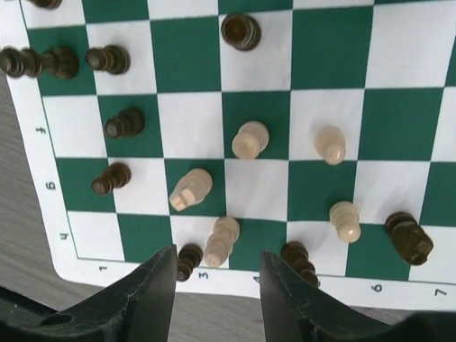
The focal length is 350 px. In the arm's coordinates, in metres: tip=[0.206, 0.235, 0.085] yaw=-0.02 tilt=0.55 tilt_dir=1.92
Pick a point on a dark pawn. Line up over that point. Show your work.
Dark pawn: pixel (112, 59)
Going straight down, the gripper lands at: (243, 205)
Error right in the image ≈ -0.067 m
Error up in the image ≈ 0.080 m
Image right, in the arm's axes = (cos(yaw), sin(yaw)) = (cos(-0.02), sin(-0.02)) = (1.000, -0.020)
Image up, in the arm's axes = (-sin(yaw), cos(yaw)) = (0.020, 1.000)
Move = error right * image right + error up * image up = -0.067 * (1.000, -0.020) + 0.080 * (0.020, 1.000) = (-0.065, 0.081) m
Goal = tip + move = (0.206, 0.235) + (-0.065, 0.081) = (0.141, 0.316) m
Length of the move = sqrt((-0.065)^2 + 0.081^2) = 0.104 m
Lined up before moving (within 0.02 m)? 0.104 >= 0.02, so no
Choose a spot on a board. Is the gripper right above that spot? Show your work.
Board: pixel (393, 72)
Going straight down, the gripper lands at: (243, 205)
Error right in the image ≈ 0.073 m
Error up in the image ≈ 0.075 m
Image right, in the arm's axes = (cos(yaw), sin(yaw)) = (cos(-0.02), sin(-0.02)) = (1.000, -0.020)
Image up, in the arm's axes = (-sin(yaw), cos(yaw)) = (0.020, 1.000)
Move = error right * image right + error up * image up = 0.073 * (1.000, -0.020) + 0.075 * (0.020, 1.000) = (0.074, 0.074) m
Goal = tip + move = (0.206, 0.235) + (0.074, 0.074) = (0.280, 0.309) m
Length of the move = sqrt(0.074^2 + 0.074^2) = 0.105 m
Lined up (within 0.02 m)? 0.105 >= 0.02, so no
